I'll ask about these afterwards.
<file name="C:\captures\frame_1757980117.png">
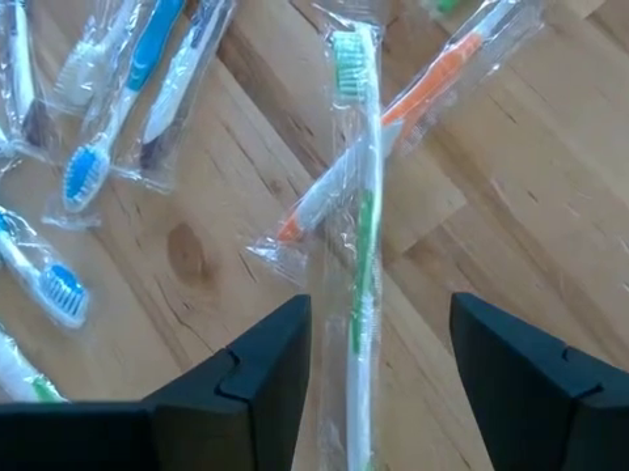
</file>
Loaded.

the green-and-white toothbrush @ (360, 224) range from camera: 16.9 centimetres
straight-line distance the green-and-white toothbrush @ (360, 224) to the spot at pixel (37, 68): 19.7 centimetres
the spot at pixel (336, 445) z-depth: 16.1 centimetres
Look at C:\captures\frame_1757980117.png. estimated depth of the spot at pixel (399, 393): 15.9 centimetres
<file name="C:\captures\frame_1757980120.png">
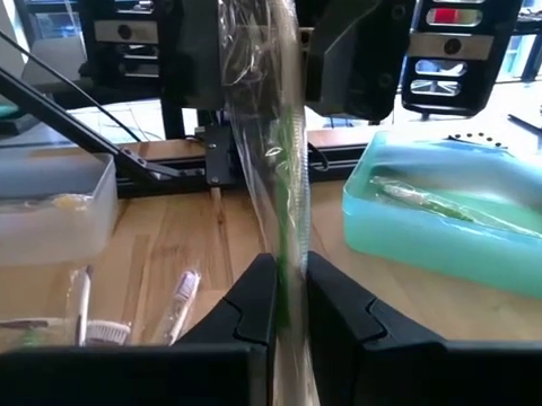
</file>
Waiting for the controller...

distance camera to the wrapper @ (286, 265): 9.7 centimetres
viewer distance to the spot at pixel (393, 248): 36.8 centimetres
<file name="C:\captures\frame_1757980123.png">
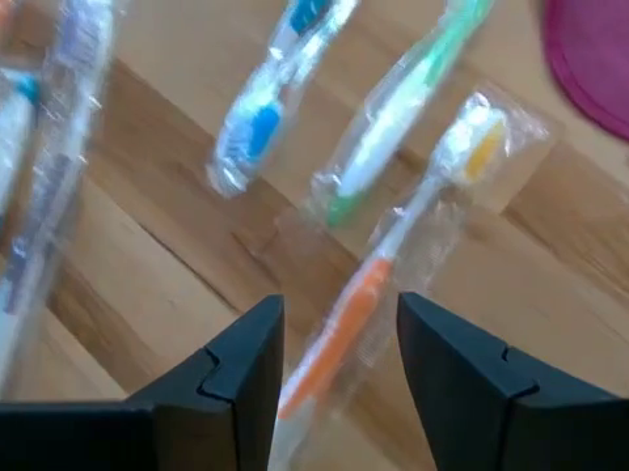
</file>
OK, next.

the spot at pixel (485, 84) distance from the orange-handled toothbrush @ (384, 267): 8.3 centimetres
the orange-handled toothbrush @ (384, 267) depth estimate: 14.7 centimetres
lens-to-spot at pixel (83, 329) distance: 14.9 centimetres
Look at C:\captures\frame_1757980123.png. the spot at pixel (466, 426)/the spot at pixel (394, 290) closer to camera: the spot at pixel (466, 426)
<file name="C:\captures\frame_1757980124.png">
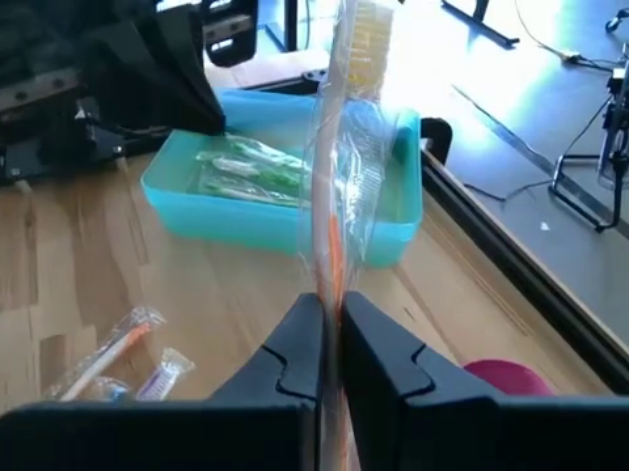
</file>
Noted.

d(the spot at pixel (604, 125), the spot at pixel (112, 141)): 174.0 centimetres
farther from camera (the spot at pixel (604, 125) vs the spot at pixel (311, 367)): the spot at pixel (604, 125)
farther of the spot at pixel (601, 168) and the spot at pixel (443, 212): the spot at pixel (601, 168)
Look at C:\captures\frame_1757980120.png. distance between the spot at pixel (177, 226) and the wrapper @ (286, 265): 34.6 centimetres
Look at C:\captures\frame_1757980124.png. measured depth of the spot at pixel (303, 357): 7.0 centimetres
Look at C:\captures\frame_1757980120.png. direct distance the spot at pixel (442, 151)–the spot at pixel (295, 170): 45.5 centimetres
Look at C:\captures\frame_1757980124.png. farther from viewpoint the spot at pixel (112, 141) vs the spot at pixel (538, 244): the spot at pixel (538, 244)
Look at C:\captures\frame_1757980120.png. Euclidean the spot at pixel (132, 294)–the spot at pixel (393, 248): 25.5 centimetres
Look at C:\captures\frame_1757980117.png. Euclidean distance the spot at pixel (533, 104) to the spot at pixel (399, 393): 12.7 centimetres
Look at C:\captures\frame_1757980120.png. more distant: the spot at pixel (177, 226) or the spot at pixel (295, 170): the spot at pixel (177, 226)
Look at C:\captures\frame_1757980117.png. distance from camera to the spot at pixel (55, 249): 20.9 centimetres
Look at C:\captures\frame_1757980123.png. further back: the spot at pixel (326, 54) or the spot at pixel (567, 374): the spot at pixel (326, 54)
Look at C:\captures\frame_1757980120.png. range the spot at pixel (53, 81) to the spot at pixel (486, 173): 73.8 centimetres
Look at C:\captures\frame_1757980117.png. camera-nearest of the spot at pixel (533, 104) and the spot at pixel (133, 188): the spot at pixel (533, 104)
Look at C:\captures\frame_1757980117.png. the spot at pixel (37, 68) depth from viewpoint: 23.6 centimetres
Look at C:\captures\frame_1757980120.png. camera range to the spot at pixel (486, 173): 48.0 centimetres
